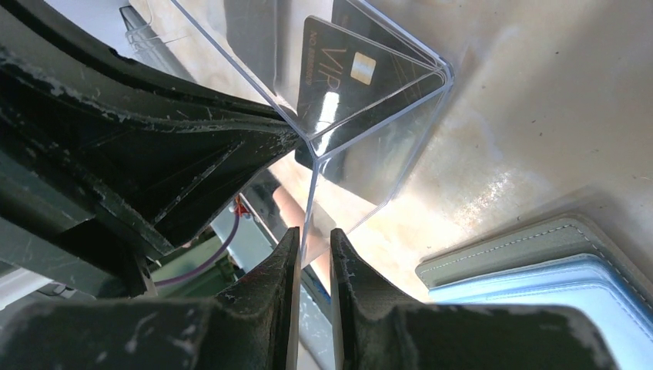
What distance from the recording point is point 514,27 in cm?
9.1

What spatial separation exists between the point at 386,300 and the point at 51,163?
0.090 m

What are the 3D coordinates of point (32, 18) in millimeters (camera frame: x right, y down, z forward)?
(-77, -44, 87)

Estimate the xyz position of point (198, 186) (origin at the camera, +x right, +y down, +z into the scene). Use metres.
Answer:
(-0.053, 0.000, 0.138)

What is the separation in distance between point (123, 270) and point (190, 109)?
6.3 cm

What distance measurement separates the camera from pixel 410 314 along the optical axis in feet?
0.107

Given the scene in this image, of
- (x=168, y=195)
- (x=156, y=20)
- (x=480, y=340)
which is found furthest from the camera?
(x=156, y=20)

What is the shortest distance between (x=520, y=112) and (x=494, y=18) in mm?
28

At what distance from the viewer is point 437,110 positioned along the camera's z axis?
0.125 m

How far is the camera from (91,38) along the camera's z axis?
0.354 feet

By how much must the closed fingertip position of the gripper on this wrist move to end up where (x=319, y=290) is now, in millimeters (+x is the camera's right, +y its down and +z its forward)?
(-4, 94, 221)

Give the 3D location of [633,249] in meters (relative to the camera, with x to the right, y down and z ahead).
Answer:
(0.089, 0.018, 0.095)

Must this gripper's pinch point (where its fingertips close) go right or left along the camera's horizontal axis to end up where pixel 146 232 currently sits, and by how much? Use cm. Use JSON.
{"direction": "left", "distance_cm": 6.2}

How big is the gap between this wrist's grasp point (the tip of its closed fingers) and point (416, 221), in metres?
0.056

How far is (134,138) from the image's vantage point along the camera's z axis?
105mm

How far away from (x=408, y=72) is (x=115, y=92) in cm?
9.6

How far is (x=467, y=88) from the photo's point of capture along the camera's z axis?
4.39 inches

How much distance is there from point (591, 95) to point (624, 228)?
0.133 feet

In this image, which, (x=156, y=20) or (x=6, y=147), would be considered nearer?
(x=6, y=147)

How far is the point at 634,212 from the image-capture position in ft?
0.296

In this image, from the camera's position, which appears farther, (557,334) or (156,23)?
(156,23)

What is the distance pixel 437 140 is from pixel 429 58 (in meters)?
0.033

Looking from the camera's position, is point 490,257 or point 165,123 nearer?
point 165,123

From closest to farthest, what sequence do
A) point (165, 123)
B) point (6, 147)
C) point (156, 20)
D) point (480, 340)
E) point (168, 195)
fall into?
point (480, 340)
point (6, 147)
point (165, 123)
point (168, 195)
point (156, 20)

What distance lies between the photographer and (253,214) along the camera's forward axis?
0.438 m

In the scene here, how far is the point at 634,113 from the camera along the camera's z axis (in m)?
0.080

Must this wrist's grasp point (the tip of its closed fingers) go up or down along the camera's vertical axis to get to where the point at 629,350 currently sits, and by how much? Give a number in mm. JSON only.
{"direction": "down", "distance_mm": 29}
